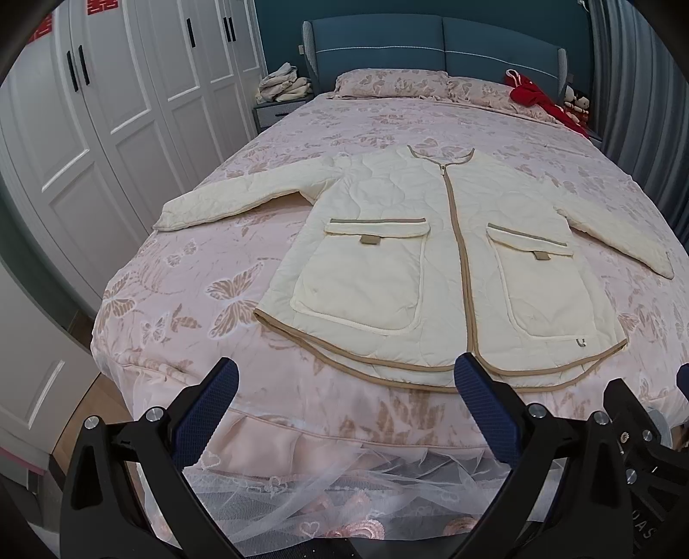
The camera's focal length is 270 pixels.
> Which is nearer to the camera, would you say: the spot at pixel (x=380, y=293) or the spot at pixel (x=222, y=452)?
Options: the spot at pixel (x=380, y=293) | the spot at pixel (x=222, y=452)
the spot at pixel (x=222, y=452)
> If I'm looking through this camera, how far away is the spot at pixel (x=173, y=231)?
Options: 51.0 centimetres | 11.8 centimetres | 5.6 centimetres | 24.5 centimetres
51.0 centimetres
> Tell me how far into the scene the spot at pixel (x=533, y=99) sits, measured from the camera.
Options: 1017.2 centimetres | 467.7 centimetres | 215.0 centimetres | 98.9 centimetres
98.9 centimetres
